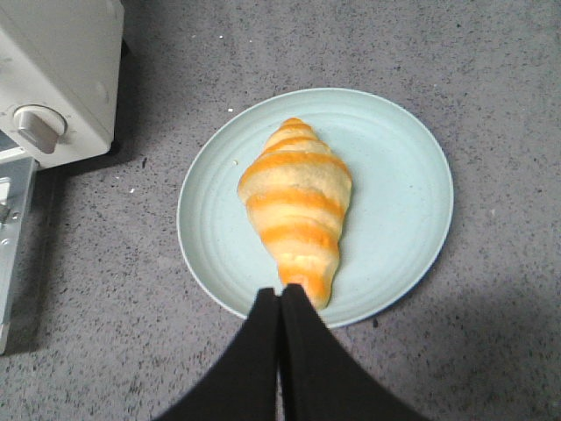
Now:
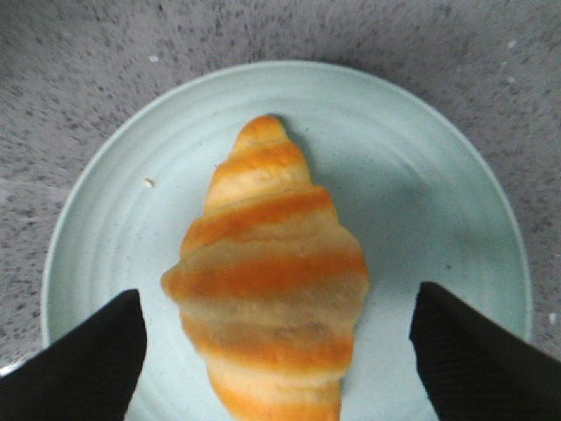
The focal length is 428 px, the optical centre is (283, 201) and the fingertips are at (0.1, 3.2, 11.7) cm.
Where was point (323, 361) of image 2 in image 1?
[317, 203]
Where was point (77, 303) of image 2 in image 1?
[194, 216]
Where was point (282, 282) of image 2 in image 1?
[293, 161]
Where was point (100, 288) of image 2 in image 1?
[207, 211]
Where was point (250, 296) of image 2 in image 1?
[276, 166]
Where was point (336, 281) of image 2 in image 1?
[323, 165]
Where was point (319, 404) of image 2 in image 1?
[316, 227]
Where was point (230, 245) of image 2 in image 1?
[269, 153]
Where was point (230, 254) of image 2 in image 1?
[268, 155]
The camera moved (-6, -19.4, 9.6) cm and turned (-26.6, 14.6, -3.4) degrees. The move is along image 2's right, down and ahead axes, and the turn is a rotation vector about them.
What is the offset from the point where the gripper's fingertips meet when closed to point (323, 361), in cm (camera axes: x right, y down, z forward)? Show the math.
Same point in image 1: (317, 203)
Lens distortion: small
Corrected for the turn = (317, 203) rotated by (26.6, -14.6, 3.4) degrees = (209, -15)
Shift in y = -15 - 361 = -376 px
Pixels from centre = -15 - 201 = -216 px
Depth = (focal length * move down - pixels from centre * move ahead) / shift = (428 * (-19.4) - (-216) * 9.6) / (-376) = (-8303.2 - (-2073.6)) / (-376) = -6229.6 / (-376) = 16.6 cm
Right of the camera = (x - centre x) * depth / focal length = (323 - 283) * 16.6 / 428 = 1.6 cm
Down from the camera = (y - centre y) * depth / focal length = (361 - 201) * 16.6 / 428 = 6.2 cm
Offset = (right, down, depth) - fingertips = (1.6, 6.2, 16.6) - (0.1, 3.2, 11.7) = (1.5, 3.0, 4.9) cm
Is that point where the fingertips would close? no
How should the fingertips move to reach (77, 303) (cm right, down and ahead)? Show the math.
Same point in image 1: (194, 216)
Lens distortion: small
Corrected for the turn = (194, 216) rotated by (26.6, -14.6, 3.4) degrees = (58, -16)
Shift in y = -16 - 303 = -319 px
Pixels from centre = -16 - 201 = -217 px
Depth = (focal length * move down - pixels from centre * move ahead) / shift = (428 * (-19.4) - (-217) * 9.6) / (-319) = (-8303.2 - (-2083.2)) / (-319) = -6220 / (-319) = 19.5 cm
Right of the camera = (x - centre x) * depth / focal length = (77 - 283) * 19.5 / 428 = -9.4 cm
Down from the camera = (y - centre y) * depth / focal length = (303 - 201) * 19.5 / 428 = 4.6 cm
Offset = (right, down, depth) - fingertips = (-9.4, 4.6, 19.5) - (0.1, 3.2, 11.7) = (-9.5, 1.4, 7.8) cm
Is that point where the fingertips would close? no
